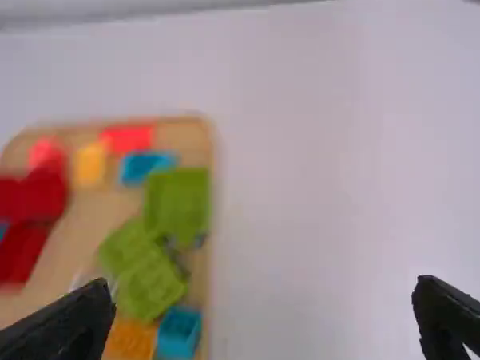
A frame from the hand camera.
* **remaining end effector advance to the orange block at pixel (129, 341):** 11.3 cm
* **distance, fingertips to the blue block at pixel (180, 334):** 21.7 cm
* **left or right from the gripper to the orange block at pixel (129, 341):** left
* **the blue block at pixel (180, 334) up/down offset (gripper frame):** down by 16.9 cm
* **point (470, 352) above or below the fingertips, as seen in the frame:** below
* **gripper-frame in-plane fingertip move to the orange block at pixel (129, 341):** left by 11.8 cm, then down by 17.5 cm
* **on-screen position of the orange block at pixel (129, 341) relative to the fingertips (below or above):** below
